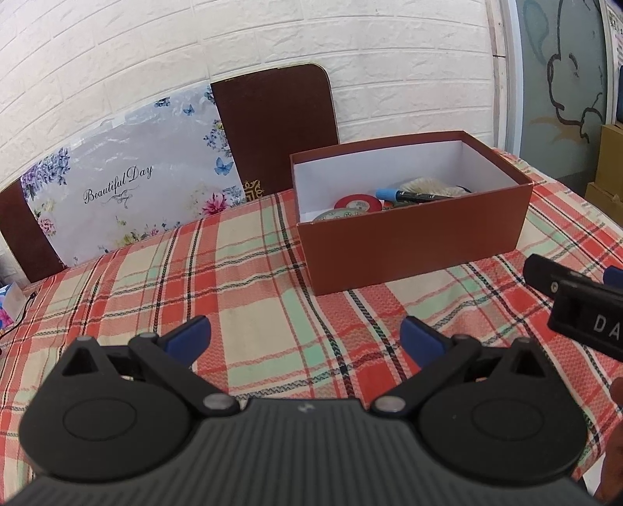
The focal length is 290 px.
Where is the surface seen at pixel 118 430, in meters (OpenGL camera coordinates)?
(-0.039, -0.038, -0.043)

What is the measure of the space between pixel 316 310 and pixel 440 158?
305mm

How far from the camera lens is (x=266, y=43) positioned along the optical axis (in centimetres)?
41.6

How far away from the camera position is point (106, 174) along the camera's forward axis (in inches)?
17.39

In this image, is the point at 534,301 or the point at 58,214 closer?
the point at 534,301

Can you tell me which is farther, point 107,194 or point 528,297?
point 107,194

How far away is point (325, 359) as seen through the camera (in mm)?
258

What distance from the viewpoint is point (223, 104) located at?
17.45 inches

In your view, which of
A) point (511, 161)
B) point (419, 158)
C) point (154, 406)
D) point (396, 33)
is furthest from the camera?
point (511, 161)

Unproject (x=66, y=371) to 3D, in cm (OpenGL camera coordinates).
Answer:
(-7.2, -3.7, -6.1)

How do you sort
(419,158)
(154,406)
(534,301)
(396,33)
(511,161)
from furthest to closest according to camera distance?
(511,161) → (396,33) → (419,158) → (534,301) → (154,406)

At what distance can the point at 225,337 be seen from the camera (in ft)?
0.978

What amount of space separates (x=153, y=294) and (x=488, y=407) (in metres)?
0.416

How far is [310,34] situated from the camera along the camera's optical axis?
42.1 centimetres

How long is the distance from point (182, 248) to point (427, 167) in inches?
16.34

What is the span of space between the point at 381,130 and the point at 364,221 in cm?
38.7

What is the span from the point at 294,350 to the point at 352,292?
3.69 inches

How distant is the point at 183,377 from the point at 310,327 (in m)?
0.231

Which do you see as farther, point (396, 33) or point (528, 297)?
point (396, 33)

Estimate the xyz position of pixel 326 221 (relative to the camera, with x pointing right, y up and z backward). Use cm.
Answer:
(2.1, 2.6, -25.9)

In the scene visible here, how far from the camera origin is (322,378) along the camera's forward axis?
0.243 m

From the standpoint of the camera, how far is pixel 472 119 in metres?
0.582

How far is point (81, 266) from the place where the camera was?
1.629 ft
